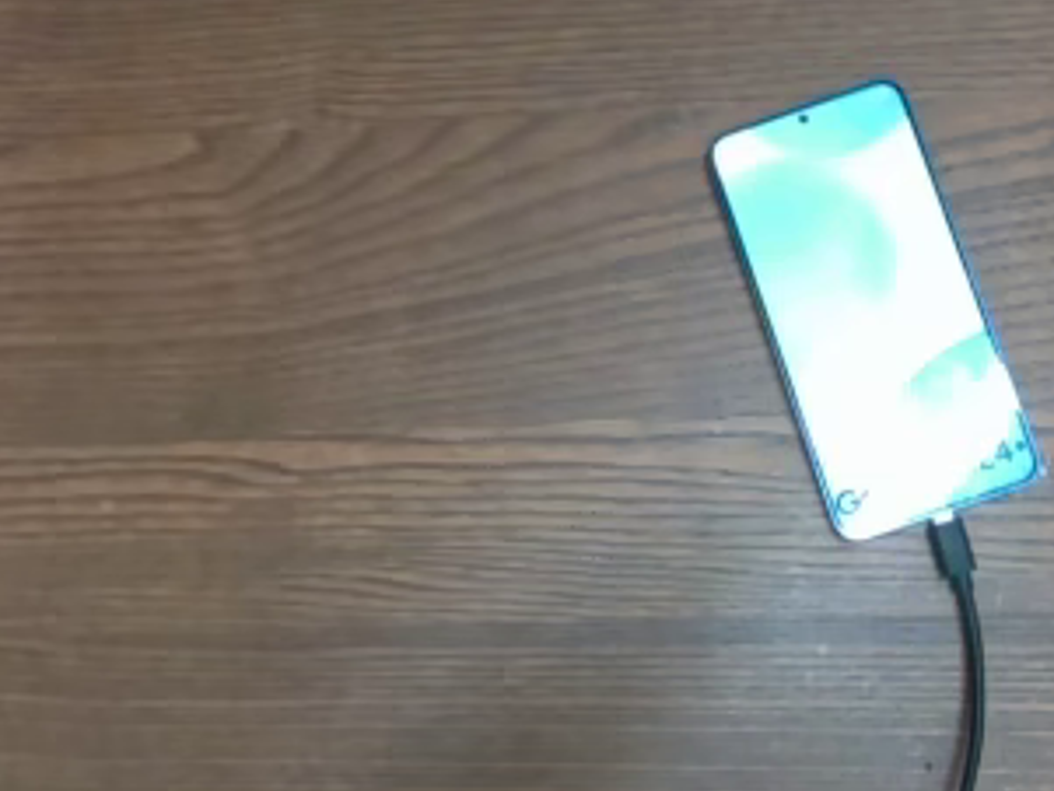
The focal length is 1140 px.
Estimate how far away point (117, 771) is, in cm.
42.3
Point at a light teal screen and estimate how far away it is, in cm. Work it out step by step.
Position in the image: (873, 302)
Edges: (804, 110), (944, 517)
Apparent size = √((944 - 804)² + (517 - 110)²) = 430 px
True size ≈ 15.6 cm
Depth = focal length × true size / apparent size = 1140 × 15.6 / 430 = 41.4 cm
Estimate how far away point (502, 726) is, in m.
0.41
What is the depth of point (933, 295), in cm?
40.5
